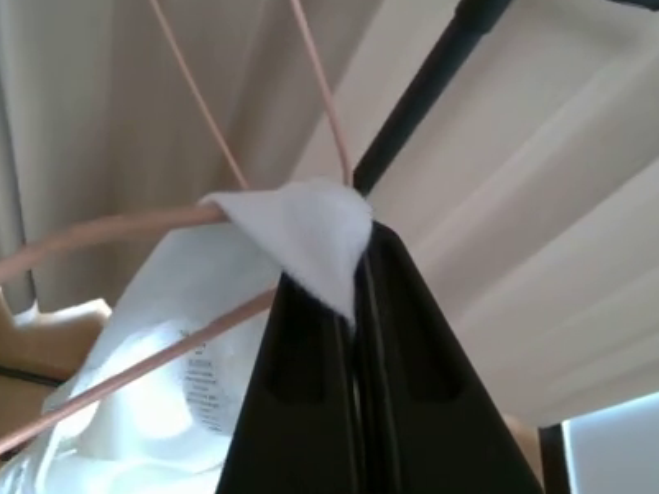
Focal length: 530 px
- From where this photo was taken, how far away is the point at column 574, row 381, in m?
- Depth: 1.231 m.
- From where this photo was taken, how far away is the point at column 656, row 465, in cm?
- About 122.0 cm.
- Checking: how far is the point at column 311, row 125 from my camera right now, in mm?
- 659 mm, roughly.
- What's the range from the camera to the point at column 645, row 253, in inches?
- Looks like 31.7 in.
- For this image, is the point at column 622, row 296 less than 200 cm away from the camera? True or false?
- True
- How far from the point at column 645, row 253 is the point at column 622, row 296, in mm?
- Roughly 131 mm.
